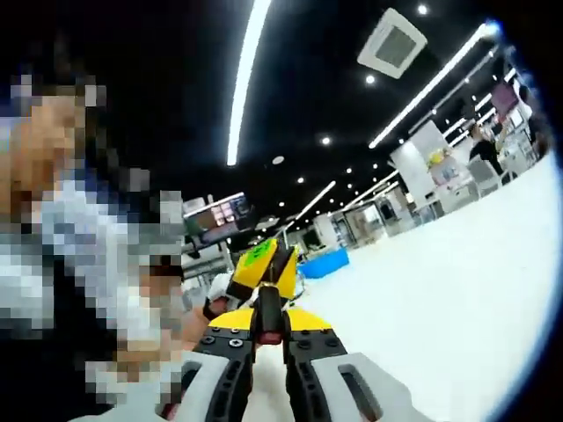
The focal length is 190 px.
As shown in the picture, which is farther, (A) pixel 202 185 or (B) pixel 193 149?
(A) pixel 202 185

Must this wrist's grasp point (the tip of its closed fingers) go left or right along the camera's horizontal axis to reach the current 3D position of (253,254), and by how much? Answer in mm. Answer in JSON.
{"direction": "left", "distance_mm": 29}

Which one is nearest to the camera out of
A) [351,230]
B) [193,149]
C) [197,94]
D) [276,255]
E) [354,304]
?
[276,255]

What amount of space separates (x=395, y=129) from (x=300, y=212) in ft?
12.059

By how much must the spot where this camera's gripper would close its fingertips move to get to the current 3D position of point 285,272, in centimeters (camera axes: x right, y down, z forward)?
(-0.3, -1.5, 1.4)

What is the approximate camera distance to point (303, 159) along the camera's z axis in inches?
157.22

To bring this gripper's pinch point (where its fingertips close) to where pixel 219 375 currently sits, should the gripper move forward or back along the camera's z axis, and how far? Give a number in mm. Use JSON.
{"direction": "back", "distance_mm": 78}

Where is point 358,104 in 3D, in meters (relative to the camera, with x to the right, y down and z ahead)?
(1.546, -2.162, 2.677)

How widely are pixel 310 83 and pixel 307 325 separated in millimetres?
2958

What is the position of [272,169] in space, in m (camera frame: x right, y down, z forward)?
(-0.057, -1.146, 4.000)

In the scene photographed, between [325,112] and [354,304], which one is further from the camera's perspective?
[325,112]

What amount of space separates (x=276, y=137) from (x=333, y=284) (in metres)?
3.045

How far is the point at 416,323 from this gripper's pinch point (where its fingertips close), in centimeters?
19.4

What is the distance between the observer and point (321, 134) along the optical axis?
3.365 meters

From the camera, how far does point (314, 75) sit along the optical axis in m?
1.996

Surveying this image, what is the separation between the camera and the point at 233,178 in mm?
3842

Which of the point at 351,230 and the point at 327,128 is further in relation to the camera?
the point at 351,230

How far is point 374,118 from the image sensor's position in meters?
3.093

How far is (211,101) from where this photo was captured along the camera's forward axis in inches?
78.76

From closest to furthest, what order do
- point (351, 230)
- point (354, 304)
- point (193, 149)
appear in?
point (354, 304) → point (193, 149) → point (351, 230)

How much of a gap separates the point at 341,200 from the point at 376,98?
330.6cm

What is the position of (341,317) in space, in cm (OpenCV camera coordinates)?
(13.3, 19.3, 31.6)

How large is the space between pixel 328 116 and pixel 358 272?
316.2 centimetres

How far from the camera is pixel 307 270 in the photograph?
103.4 centimetres

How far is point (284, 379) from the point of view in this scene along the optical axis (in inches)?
6.90

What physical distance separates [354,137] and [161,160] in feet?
13.119

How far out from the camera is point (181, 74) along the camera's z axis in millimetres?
1448
